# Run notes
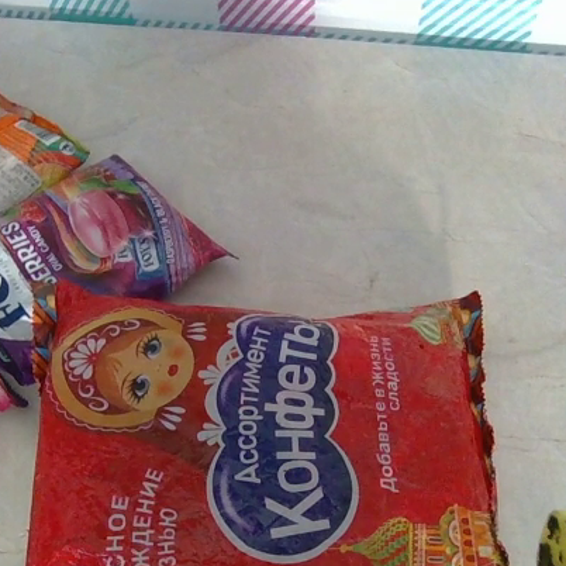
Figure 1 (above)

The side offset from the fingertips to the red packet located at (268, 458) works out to 4 mm to the right.
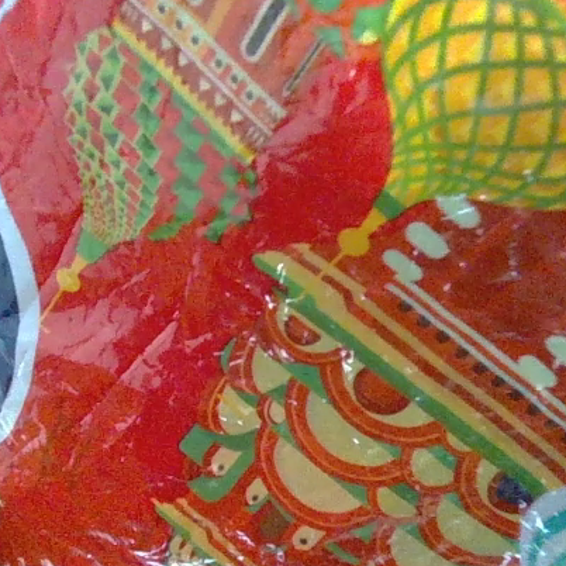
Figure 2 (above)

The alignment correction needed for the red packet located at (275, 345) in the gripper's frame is 1 mm to the right and 42 mm up.
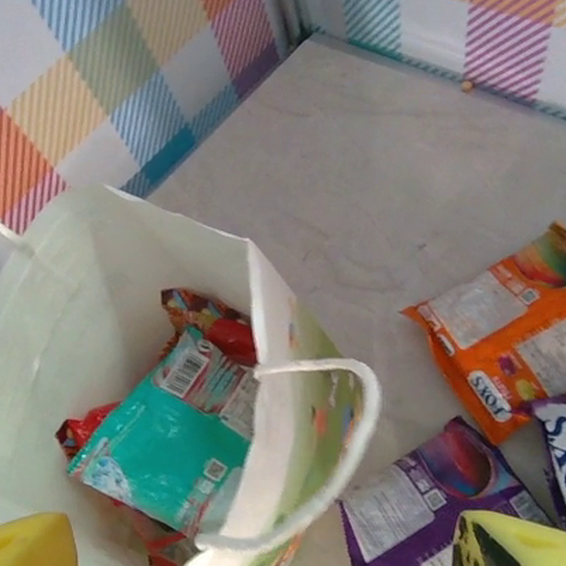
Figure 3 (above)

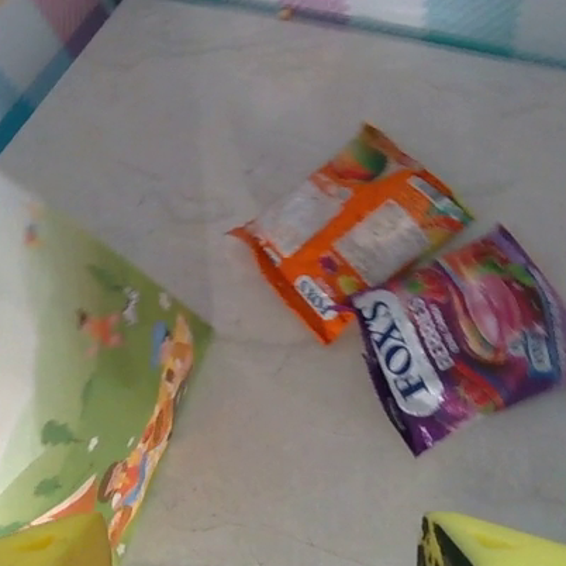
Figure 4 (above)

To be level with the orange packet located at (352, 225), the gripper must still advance 362 mm.
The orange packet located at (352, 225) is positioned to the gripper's right.
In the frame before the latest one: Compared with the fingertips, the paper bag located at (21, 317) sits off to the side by 140 mm to the left.
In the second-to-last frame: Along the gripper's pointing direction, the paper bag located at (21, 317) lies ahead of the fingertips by 229 mm.
